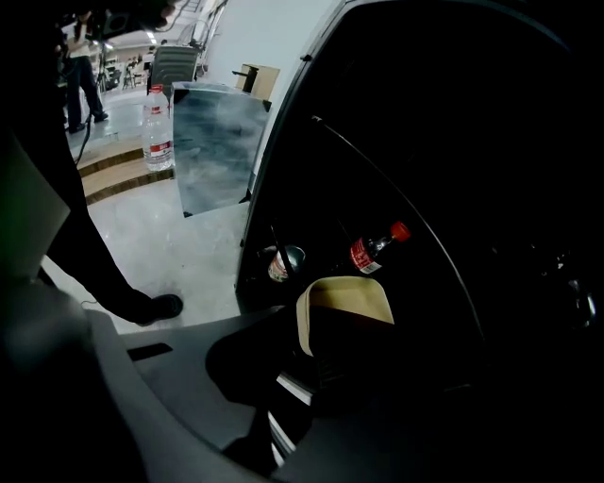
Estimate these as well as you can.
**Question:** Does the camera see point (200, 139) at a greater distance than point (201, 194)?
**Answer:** No

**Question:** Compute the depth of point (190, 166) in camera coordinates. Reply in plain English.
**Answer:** 0.635 m from the camera.

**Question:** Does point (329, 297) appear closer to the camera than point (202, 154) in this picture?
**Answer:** Yes

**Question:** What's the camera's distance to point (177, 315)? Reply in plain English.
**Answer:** Looks like 0.565 m.

